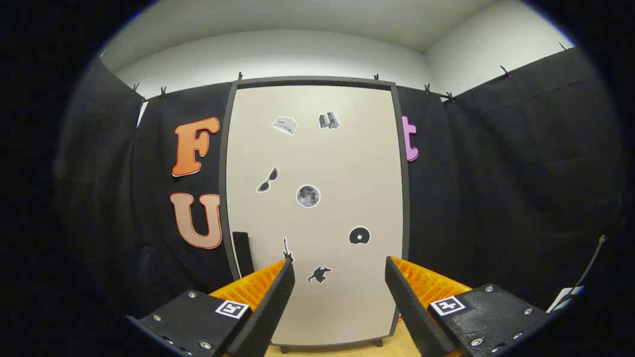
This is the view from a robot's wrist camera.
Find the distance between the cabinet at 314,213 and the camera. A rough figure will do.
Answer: 33 centimetres
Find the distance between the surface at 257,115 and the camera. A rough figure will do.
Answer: 34 centimetres
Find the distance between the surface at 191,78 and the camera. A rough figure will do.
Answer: 112 centimetres
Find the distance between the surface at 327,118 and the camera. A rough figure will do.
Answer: 35 centimetres
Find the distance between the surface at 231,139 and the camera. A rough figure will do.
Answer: 33 centimetres
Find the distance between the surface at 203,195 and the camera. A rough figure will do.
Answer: 77 centimetres
